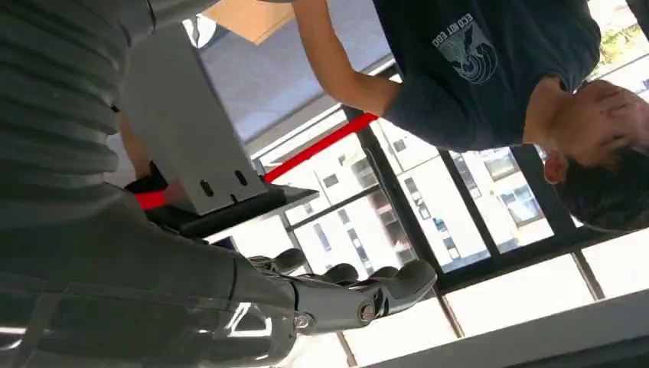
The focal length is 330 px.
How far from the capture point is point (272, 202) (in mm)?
893
